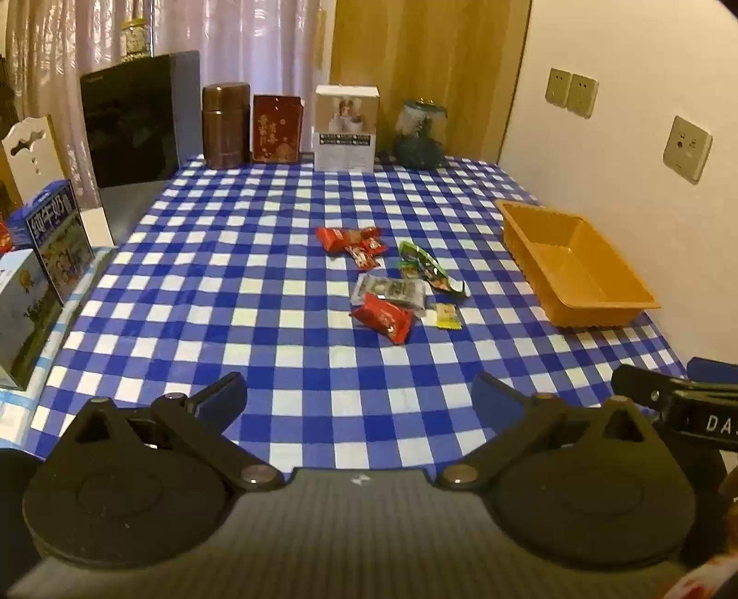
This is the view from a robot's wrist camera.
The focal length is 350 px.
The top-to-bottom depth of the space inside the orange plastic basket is 6.3 centimeters.
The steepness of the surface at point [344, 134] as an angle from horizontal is 89 deg.
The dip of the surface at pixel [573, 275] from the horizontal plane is 1 deg.
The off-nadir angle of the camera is 49 deg.
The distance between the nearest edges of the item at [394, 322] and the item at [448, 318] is 3.2 centimeters.
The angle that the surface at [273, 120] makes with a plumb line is 1 deg.
